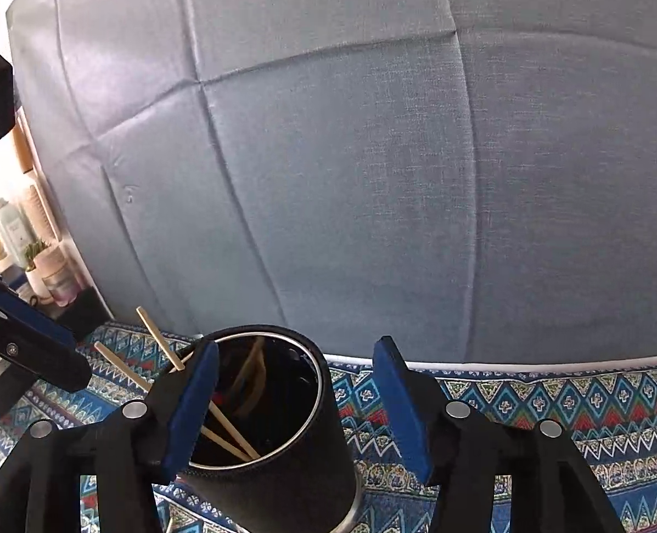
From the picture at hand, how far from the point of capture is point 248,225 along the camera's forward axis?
0.317 meters

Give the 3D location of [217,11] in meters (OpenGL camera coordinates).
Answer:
(-0.084, 0.210, -0.207)

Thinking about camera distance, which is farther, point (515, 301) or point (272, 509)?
point (515, 301)

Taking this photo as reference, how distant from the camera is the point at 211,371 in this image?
9.9 cm

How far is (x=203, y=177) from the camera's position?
30.2 cm

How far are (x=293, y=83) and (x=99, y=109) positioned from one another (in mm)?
248

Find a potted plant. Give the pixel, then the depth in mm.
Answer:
[31, 255], 469 mm

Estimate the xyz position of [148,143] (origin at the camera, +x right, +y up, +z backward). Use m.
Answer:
(-0.185, 0.129, -0.298)

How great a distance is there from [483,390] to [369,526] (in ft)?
0.589

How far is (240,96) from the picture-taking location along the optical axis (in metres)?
0.246

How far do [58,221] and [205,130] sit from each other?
0.386 meters

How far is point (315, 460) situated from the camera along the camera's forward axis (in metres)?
0.153

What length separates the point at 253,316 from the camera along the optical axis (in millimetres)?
392

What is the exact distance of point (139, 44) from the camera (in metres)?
0.237

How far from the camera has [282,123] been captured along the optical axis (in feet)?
0.819

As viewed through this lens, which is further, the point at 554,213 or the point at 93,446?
the point at 554,213

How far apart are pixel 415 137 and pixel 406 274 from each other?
12.0 cm
